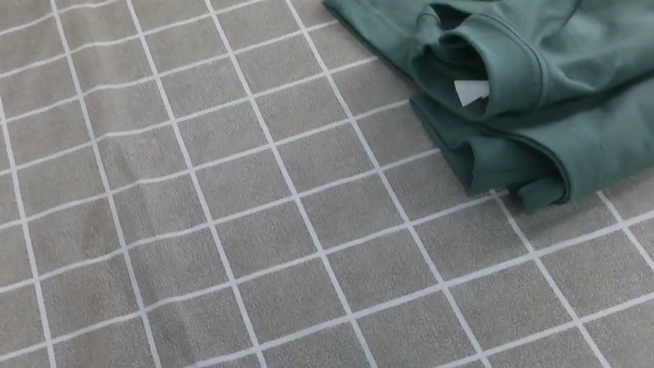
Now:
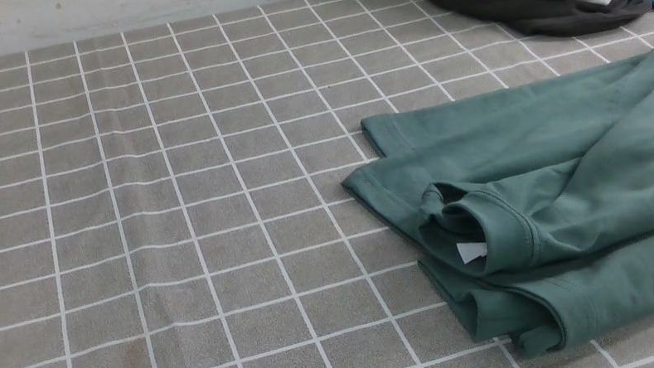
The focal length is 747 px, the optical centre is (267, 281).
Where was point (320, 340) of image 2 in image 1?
[300, 196]
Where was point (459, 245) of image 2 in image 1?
[457, 83]
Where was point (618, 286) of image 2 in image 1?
[632, 131]
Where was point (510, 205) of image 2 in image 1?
[516, 34]
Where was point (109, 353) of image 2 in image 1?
[68, 215]
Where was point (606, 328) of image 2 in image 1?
[614, 178]
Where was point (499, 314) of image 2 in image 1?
[498, 166]
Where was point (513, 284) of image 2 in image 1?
[516, 130]
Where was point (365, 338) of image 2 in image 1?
[350, 194]
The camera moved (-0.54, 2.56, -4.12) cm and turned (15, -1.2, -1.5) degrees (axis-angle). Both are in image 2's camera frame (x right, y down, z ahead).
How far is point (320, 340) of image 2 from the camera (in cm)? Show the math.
In image 1: (300, 196)
Lens distortion: small
With the camera's turn undone = (300, 196) rotated by (-15, 1.2, 1.5) degrees = (316, 394)
Disparity in y = 394 - 340 = 54 px
Pixels from centre = 394 - 281 = 113 px
Depth = (focal length * move down - pixels from centre * move ahead) / disparity = (747 * 2.56 - 113 * (-4.12)) / 54 = (1912.32 - (-465.56)) / 54 = 2377.88 / 54 = 44.0 cm
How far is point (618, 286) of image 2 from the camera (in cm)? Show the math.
In image 1: (632, 131)
Lens distortion: small
With the camera's turn undone = (632, 131) rotated by (-15, 1.2, 1.5) degrees = (647, 338)
Disparity in y = 338 - 286 = 52 px
Pixels from centre = 338 - 281 = 57 px
Depth = (focal length * move down - pixels from centre * move ahead) / disparity = (747 * 2.56 - 57 * (-4.12)) / 52 = (1912.32 - (-234.84)) / 52 = 2147.16 / 52 = 41.3 cm
